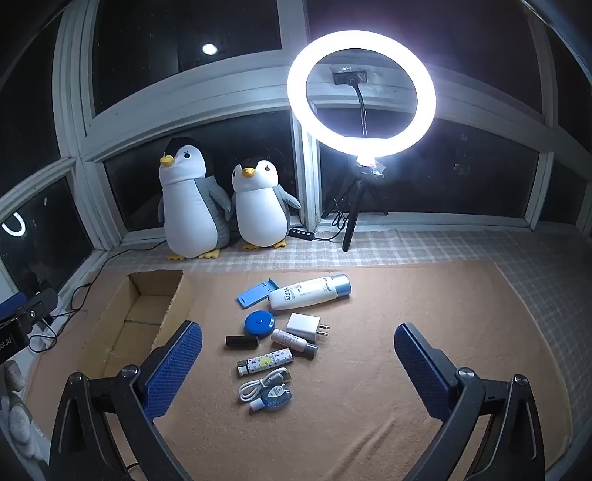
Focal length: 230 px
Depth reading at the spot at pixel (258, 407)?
Around 9.7 inches.
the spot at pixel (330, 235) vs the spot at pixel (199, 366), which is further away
The spot at pixel (330, 235).
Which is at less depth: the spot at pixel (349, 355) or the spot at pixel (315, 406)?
The spot at pixel (315, 406).
